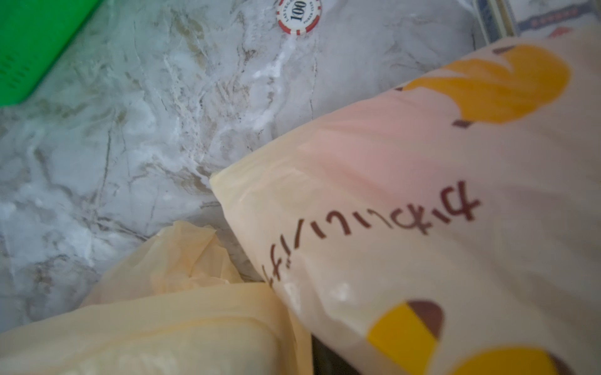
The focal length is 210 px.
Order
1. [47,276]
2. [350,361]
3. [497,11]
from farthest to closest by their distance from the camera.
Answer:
[47,276]
[497,11]
[350,361]

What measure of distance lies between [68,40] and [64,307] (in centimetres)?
25.5

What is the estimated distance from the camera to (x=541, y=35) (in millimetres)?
147

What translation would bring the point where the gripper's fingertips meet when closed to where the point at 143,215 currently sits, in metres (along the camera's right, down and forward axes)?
(-0.144, -0.025, 0.103)

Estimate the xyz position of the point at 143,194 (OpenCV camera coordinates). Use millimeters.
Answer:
(-145, 7, 200)

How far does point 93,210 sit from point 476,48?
0.369m

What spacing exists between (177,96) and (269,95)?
0.092 m

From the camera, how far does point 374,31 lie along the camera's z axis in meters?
0.182

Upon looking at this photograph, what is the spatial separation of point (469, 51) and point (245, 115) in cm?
19.2

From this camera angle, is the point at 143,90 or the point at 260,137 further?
the point at 143,90

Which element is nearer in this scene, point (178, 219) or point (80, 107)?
point (178, 219)

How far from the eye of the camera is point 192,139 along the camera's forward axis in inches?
7.79

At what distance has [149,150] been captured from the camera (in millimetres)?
203

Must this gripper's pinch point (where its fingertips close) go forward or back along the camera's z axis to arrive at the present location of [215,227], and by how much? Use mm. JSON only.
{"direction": "forward", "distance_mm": 92}

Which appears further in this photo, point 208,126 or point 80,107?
point 80,107

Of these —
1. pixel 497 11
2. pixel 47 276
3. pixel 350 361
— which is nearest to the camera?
pixel 350 361

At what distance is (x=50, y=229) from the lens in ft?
0.694

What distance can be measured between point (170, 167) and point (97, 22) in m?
0.178

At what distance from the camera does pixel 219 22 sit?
0.205 meters

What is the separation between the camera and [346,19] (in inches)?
7.35

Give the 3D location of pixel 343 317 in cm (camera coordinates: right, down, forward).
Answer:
(1.4, 3.7, 6.3)

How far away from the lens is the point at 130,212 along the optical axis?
0.657 ft

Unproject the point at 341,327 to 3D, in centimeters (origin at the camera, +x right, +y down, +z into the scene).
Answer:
(1.6, 4.5, 7.1)

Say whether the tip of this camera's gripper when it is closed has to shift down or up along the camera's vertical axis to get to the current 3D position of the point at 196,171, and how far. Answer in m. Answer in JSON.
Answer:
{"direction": "up", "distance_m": 0.064}

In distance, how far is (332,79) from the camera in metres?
0.184

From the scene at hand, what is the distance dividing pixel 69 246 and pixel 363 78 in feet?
1.035

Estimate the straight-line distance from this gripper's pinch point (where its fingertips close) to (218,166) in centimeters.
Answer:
13.7
